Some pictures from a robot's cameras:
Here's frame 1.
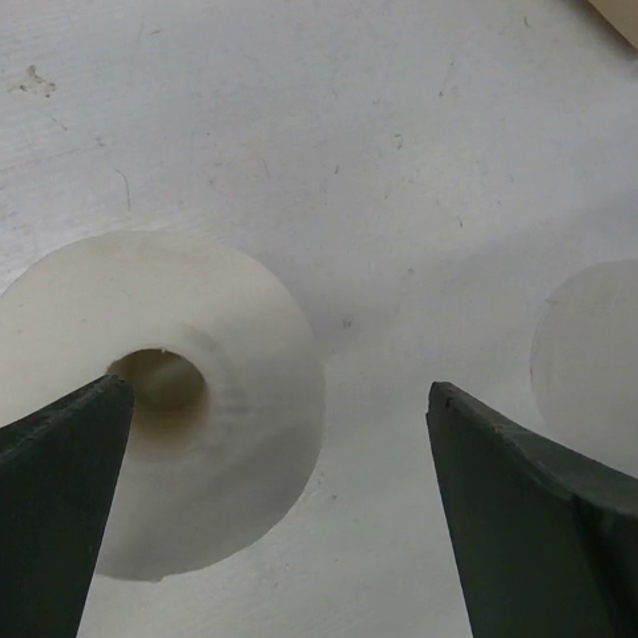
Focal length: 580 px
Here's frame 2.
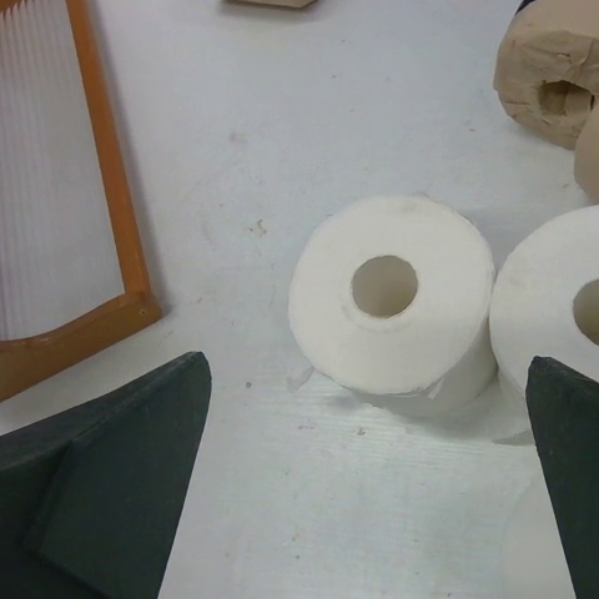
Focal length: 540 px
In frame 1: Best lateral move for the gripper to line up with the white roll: left.
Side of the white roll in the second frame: right.
